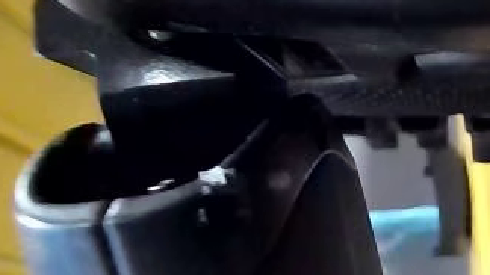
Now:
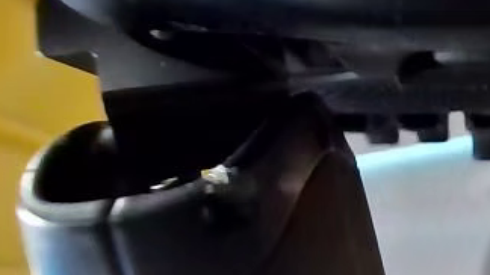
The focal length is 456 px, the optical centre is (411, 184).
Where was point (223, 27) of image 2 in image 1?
on the gripper
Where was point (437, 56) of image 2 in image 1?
on the gripper
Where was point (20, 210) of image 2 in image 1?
on the gripper
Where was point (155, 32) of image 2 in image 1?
on the gripper
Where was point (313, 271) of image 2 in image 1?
on the gripper
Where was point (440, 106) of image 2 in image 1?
on the gripper
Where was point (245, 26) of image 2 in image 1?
on the gripper
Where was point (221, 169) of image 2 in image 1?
on the gripper
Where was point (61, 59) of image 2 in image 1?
on the gripper
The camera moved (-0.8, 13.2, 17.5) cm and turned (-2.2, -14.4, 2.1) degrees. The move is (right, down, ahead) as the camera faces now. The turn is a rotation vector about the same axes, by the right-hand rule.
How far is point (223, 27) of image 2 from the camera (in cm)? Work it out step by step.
Match in image 1: it moves with the camera, so can't triangulate
Depth by eye ~ 6.0 cm
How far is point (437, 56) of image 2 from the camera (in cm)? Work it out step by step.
Match in image 1: it moves with the camera, so can't triangulate
Depth by eye ~ 6.5 cm
